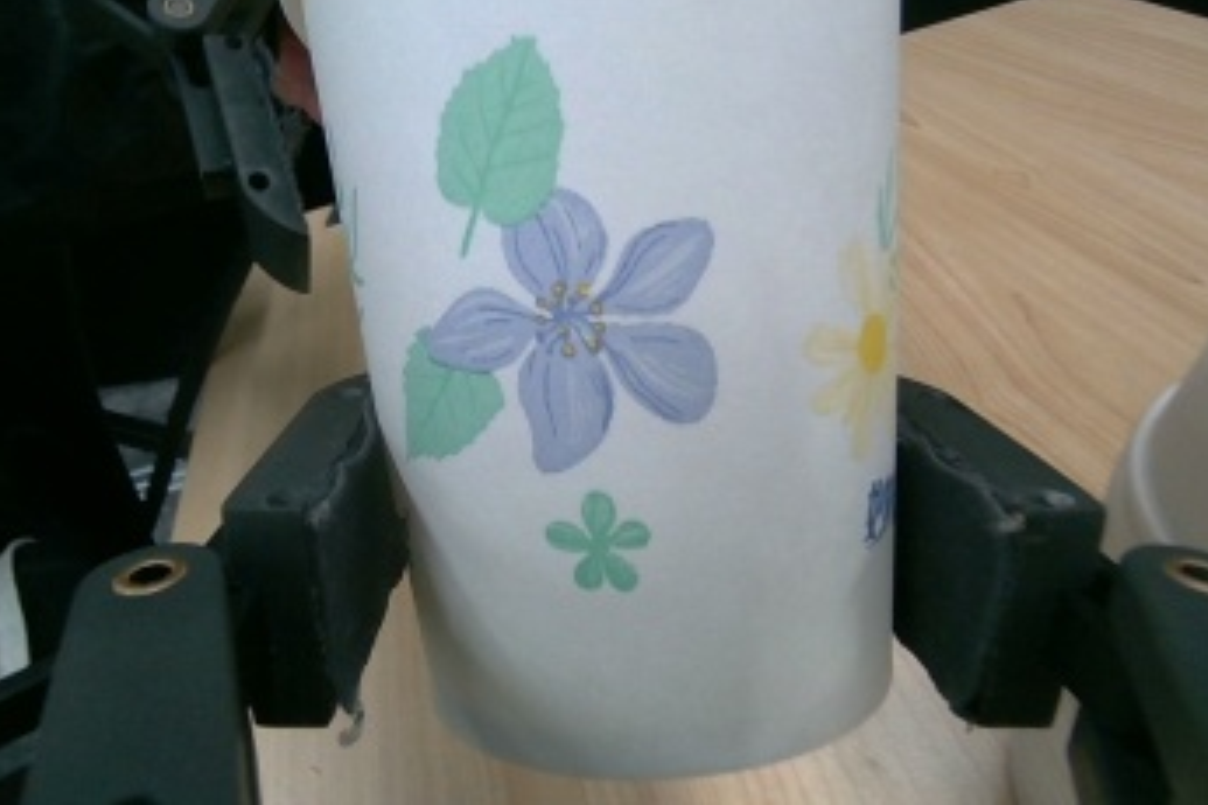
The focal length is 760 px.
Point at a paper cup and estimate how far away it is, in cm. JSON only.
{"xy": [611, 127], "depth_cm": 6.1}
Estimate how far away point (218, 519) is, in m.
0.30
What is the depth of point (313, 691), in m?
0.07
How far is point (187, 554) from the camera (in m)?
0.07
